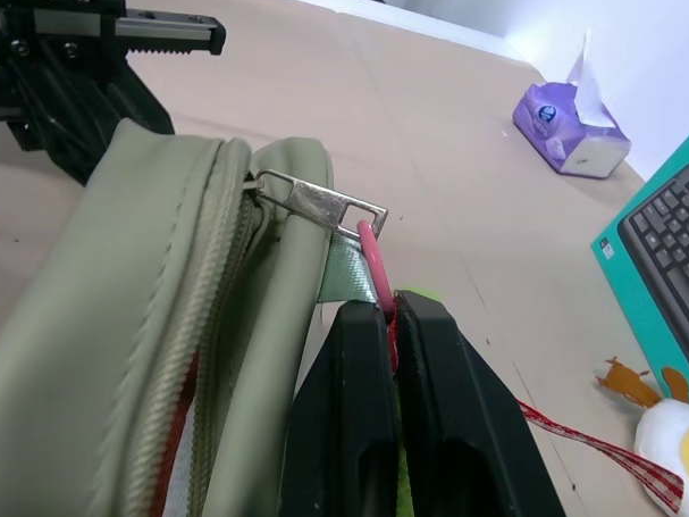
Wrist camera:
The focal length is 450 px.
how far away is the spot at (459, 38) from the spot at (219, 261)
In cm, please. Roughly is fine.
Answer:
87 cm.
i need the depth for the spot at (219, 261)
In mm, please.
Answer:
85 mm.
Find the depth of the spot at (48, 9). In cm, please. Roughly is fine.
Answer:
14 cm.
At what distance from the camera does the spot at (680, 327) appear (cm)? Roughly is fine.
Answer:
34 cm.
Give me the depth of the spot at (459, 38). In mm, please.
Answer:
822 mm.
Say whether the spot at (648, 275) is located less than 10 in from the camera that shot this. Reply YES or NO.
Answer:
NO.
